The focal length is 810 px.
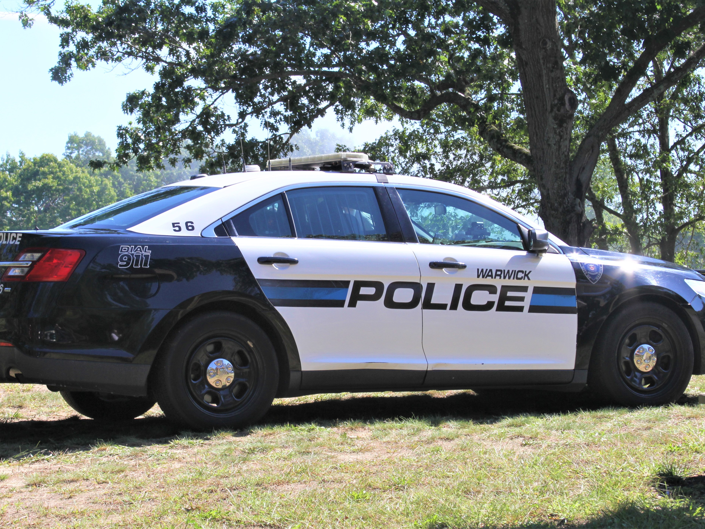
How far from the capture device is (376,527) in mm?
2925

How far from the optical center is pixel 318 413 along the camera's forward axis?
5.83 meters

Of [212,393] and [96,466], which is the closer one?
[96,466]

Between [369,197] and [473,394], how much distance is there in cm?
239

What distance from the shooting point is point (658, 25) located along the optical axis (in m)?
14.8

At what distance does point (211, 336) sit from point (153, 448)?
74 cm

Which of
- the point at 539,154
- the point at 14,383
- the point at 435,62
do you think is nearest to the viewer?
the point at 14,383

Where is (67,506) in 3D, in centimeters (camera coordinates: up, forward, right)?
(-97, 322, -114)

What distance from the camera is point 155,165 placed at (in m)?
17.9

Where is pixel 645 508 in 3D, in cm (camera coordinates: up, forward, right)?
(-92, 305, 110)

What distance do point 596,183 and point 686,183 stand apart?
5635mm

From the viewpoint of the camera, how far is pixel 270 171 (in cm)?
549

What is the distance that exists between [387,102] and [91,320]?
12.8 meters

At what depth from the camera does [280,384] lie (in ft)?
16.5

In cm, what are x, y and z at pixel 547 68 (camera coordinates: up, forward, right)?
(323, 1339, 322)

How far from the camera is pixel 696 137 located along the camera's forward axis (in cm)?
2477

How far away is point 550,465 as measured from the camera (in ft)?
12.4

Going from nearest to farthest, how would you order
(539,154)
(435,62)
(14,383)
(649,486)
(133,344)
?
(649,486) → (133,344) → (14,383) → (539,154) → (435,62)

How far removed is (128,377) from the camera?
14.8 ft

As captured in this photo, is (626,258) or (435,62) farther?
(435,62)

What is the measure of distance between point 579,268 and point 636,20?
10508mm

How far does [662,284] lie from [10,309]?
4.44 meters

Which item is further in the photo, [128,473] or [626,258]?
[626,258]
